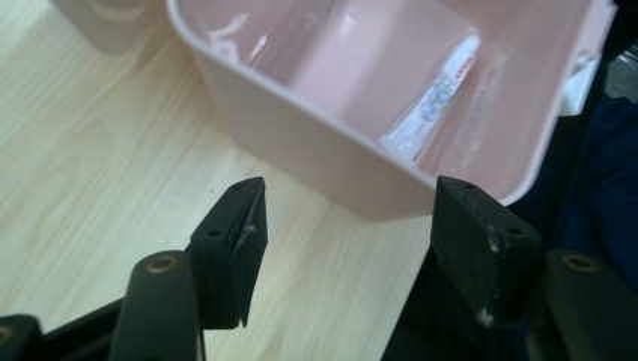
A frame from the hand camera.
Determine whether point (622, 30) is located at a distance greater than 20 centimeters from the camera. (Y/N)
Y

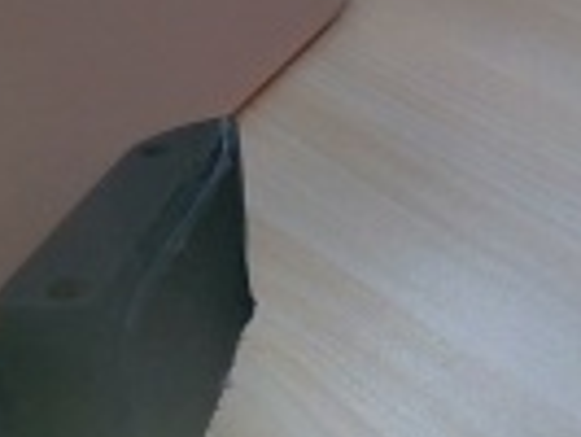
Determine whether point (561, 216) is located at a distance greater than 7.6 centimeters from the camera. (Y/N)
Y

